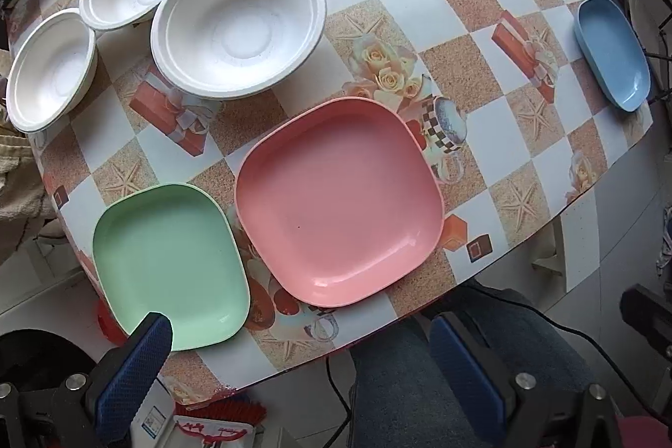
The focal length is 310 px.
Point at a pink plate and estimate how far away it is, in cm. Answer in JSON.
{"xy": [338, 200], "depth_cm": 24.7}
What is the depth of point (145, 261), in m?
0.271
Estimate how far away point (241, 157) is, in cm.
24.8
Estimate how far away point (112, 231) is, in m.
0.257
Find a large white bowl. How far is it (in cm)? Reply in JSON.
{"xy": [245, 17], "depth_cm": 22.5}
